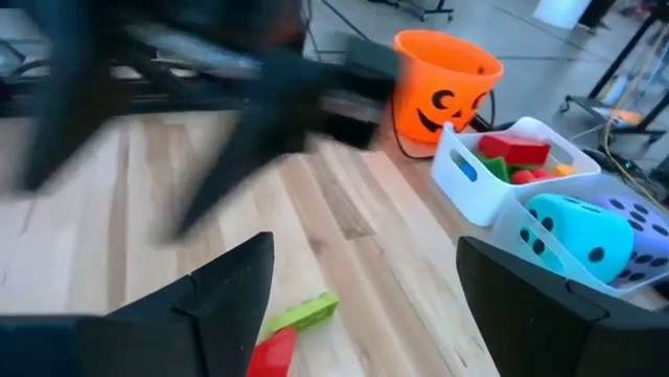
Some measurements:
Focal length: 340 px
**Along the hand's own axes, what displacement gets it to the green brick @ 301,310?**
1.6 inches to the left, 5.7 inches down and 5.6 inches forward, relative to the hand.

